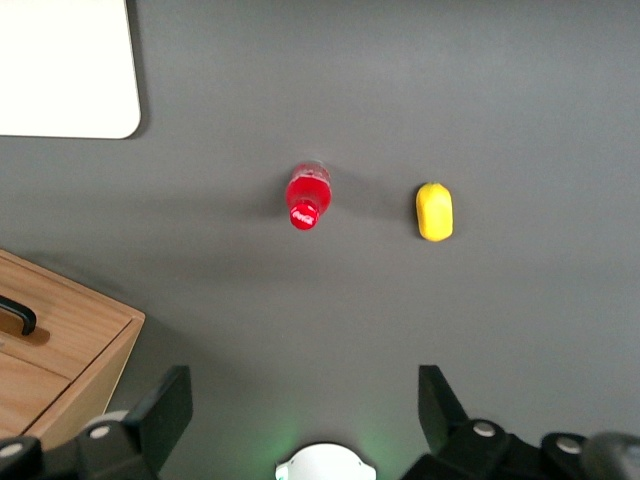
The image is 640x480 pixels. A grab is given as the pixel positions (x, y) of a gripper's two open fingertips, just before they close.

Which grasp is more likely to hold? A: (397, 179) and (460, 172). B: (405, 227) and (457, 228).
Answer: B

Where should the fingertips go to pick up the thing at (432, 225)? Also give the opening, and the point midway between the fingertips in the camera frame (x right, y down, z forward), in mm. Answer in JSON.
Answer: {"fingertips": [[403, 216], [458, 212]], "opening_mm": 77, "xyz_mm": [148, -36, 537]}

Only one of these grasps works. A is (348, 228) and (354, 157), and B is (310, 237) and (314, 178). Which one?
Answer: B

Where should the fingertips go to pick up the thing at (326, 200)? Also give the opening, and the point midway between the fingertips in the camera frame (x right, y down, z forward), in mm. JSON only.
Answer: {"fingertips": [[277, 202], [332, 206]], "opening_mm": 55, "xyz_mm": [-20, -36, 392]}

